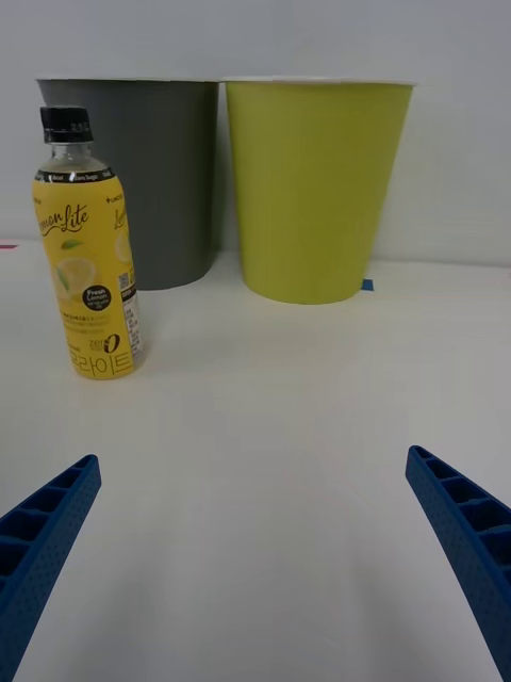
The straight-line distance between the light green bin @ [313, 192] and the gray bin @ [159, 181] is 17 cm.
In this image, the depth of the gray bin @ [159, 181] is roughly 45 cm.
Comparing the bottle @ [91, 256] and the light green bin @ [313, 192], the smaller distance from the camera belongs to the bottle.
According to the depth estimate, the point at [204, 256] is 55 cm from the camera.
